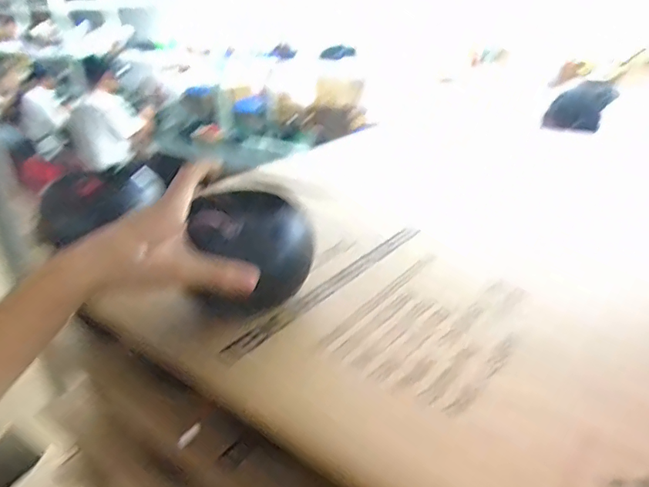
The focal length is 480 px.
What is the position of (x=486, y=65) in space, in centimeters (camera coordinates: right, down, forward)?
(71.4, -78.1, 212.0)

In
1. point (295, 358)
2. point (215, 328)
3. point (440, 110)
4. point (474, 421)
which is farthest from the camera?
point (440, 110)

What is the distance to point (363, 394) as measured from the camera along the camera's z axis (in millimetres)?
340

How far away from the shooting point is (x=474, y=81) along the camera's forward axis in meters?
2.118

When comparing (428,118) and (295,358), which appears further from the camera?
(428,118)

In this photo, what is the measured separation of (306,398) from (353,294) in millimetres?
130

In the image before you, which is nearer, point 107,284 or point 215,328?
point 107,284

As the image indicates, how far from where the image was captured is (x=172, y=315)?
0.399m

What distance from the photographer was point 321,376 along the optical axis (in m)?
0.357

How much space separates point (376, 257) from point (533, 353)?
0.193 metres

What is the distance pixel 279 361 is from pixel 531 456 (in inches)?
7.21

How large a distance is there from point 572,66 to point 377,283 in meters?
1.693

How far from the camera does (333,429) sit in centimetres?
31.7

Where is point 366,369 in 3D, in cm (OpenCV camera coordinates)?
(3.1, 9.4, 36.1)

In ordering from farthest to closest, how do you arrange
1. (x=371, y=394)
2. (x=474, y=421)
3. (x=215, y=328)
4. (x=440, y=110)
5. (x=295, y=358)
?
(x=440, y=110)
(x=215, y=328)
(x=295, y=358)
(x=371, y=394)
(x=474, y=421)

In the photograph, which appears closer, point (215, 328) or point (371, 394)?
point (371, 394)

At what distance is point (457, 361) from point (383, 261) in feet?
0.535

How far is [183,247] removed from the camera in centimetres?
37.1

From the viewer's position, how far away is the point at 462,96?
2.197 meters

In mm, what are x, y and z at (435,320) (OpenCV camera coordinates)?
(93, 65, 406)

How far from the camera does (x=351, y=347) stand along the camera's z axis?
0.383 meters

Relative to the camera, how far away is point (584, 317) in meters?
0.433

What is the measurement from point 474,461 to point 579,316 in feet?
0.704
